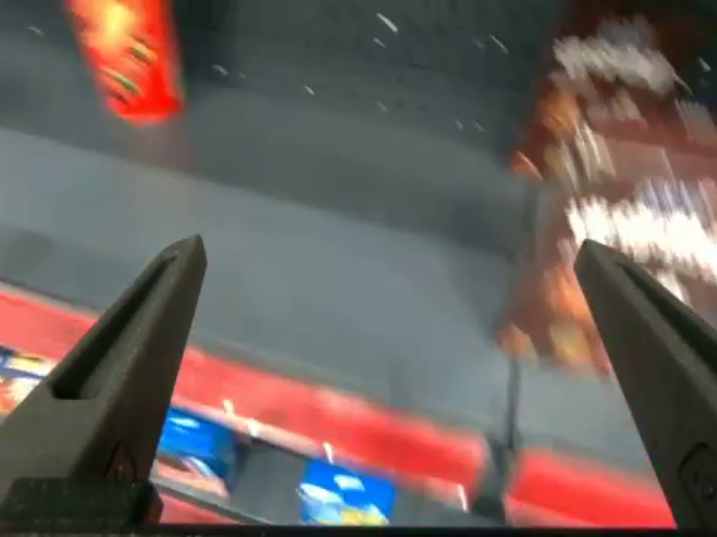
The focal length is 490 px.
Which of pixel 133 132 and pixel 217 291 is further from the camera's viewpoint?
pixel 133 132

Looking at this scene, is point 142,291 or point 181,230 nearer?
point 142,291

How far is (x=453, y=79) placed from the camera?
47.5 cm

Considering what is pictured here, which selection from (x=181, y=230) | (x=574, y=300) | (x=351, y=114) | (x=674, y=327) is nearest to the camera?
(x=674, y=327)

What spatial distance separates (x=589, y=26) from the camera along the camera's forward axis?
1.209 feet

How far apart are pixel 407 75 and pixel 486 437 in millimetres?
354

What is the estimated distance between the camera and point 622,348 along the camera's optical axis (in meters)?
0.103

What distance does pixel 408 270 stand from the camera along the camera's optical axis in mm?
338

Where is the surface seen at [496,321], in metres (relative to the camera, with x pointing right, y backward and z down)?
(0.088, -0.315, 0.034)

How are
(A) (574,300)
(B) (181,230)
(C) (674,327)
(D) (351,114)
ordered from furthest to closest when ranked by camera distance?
(D) (351,114) → (B) (181,230) → (A) (574,300) → (C) (674,327)

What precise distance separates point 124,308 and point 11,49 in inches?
21.78

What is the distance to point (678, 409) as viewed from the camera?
3.32 inches

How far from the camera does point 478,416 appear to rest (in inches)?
10.67

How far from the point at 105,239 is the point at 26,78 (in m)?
0.245

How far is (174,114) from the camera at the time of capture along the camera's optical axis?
443 millimetres

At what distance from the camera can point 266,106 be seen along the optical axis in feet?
1.505

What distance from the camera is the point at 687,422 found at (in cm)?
8.2

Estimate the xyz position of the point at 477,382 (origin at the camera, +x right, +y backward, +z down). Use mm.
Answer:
(69, -285, 67)

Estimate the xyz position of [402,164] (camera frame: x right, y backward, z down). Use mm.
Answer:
(37, -415, -87)

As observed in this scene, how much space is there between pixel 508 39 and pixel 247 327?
1.157 feet

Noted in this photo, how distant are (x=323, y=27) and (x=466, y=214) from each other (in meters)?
0.247

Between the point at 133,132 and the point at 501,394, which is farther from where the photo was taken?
the point at 133,132

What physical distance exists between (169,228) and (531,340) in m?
0.255
